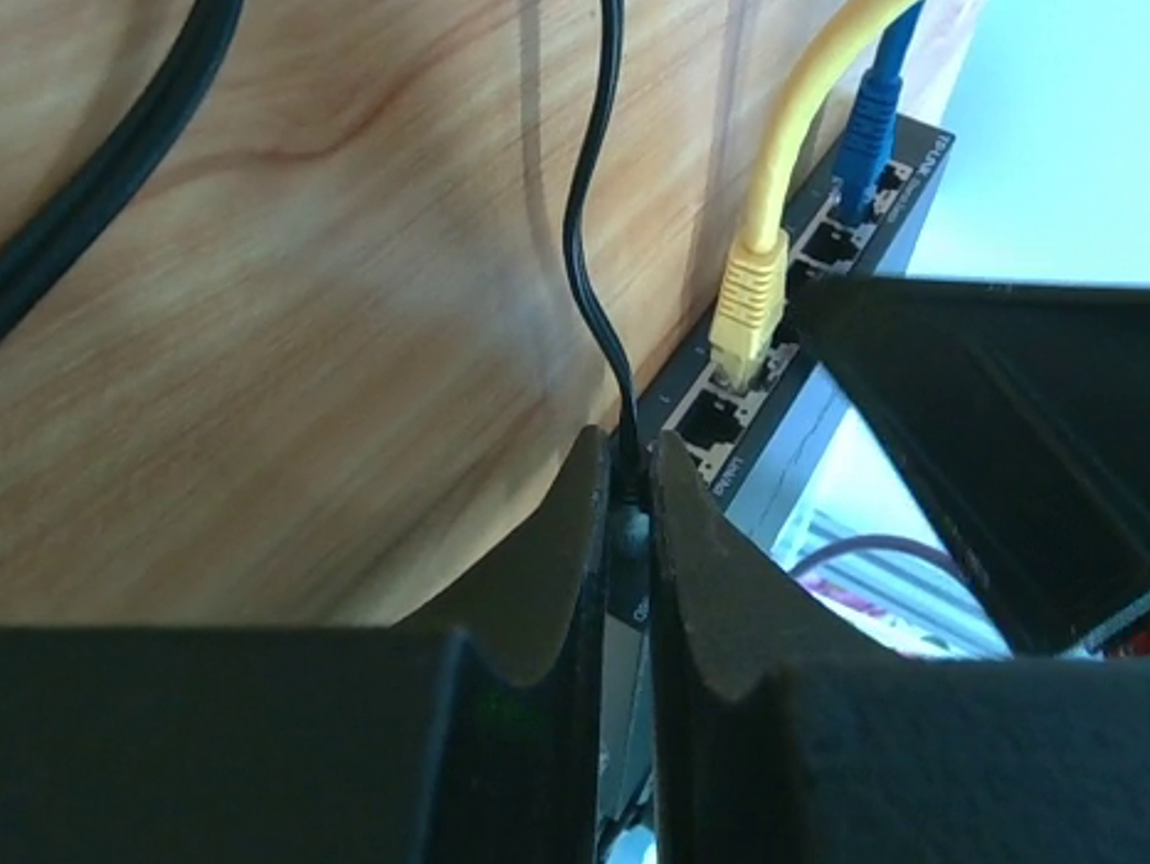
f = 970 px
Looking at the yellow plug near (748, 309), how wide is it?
roughly 11 mm
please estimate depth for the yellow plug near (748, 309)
roughly 164 mm
